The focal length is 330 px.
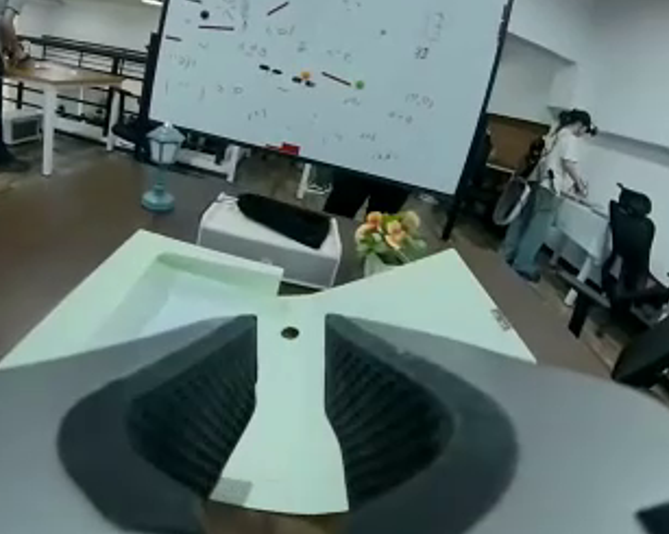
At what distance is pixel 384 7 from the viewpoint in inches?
32.81

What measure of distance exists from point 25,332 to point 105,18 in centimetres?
461.2

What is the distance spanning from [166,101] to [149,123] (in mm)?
112

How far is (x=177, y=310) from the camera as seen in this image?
1.434 feet

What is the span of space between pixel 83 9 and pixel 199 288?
480.6cm

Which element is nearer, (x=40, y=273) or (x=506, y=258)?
(x=40, y=273)

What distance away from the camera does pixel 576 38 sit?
255.4 cm

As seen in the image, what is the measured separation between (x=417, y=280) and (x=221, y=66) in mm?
926

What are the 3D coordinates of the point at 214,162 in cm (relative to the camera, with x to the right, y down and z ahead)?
(-121.0, -101.2, 304.6)

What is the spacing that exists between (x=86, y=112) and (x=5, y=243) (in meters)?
3.547

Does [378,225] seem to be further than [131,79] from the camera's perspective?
No

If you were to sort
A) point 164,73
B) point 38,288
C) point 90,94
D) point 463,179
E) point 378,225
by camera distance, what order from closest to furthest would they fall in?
1. point 38,288
2. point 378,225
3. point 164,73
4. point 463,179
5. point 90,94

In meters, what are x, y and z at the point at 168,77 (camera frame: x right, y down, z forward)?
(-0.570, -0.623, 0.901)

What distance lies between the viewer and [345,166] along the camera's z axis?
3.630 ft

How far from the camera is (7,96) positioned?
2240 millimetres

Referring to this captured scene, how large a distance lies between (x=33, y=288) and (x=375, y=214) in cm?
56.1

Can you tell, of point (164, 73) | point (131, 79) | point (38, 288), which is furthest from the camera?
point (131, 79)

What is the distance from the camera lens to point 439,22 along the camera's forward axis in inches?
34.13

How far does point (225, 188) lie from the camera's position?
871 mm

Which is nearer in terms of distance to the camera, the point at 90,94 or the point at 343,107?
the point at 343,107

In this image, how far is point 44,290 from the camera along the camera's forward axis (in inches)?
14.29

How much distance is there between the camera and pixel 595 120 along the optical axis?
8.933 ft

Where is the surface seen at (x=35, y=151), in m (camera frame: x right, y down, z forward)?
(-2.648, -0.832, 2.099)
